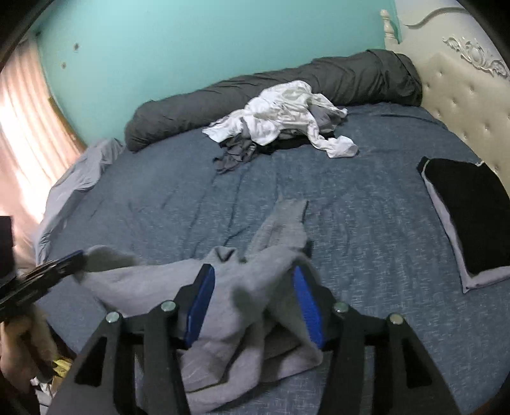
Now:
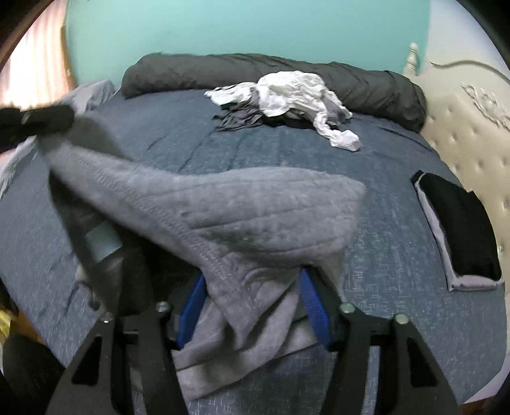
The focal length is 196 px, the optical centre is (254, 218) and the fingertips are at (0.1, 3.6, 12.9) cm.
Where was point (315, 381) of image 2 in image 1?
[311, 398]
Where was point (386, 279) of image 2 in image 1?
[388, 298]
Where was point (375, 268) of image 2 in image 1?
[375, 288]
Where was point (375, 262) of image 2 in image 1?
[376, 282]
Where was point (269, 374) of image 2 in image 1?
[274, 392]
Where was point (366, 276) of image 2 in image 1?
[365, 299]
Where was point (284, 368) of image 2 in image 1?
[285, 387]
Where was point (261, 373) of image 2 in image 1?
[266, 392]
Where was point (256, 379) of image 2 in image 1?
[264, 395]
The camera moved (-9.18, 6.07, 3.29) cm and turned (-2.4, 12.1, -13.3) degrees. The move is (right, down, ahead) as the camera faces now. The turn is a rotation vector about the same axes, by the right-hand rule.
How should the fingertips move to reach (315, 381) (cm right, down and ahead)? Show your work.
In image 1: (311, 398)
Lens distortion: too large to triangulate
Estimated depth ~ 16.9 cm
Right of the camera ~ 7.4 cm
Down from the camera ~ 19.9 cm
From the fingertips = (right, down, depth) - fingertips = (7.4, 19.9, 16.9) - (0.1, 3.6, 12.9) = (7.3, 16.3, 4.0) cm
Would closing now pinch that exact spot? no
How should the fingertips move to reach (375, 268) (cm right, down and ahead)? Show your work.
In image 1: (375, 288)
Lens distortion: significant, but it mostly cancels in the depth
Without the rotation = (375, 288) rotated by (2.4, -12.1, 13.3) degrees = (307, 292)
Shift in x = 307 - 375 = -68 px
Pixels from centre = 307 - 254 = 53 px
Depth = (focal length * move right - pixels from centre * move ahead) / shift = (196 * (-9.18) - 53 * 3.29) / (-68) = (-1799.28 - 174.37) / (-68) = -1973.65 / (-68) = 29.0 cm
Right of the camera ~ 21.1 cm
Down from the camera ~ 8.7 cm
From the fingertips = (right, down, depth) - fingertips = (21.1, 8.7, 29.0) - (0.1, 3.6, 12.9) = (21.0, 5.1, 16.1) cm
Would closing now pinch that exact spot? no
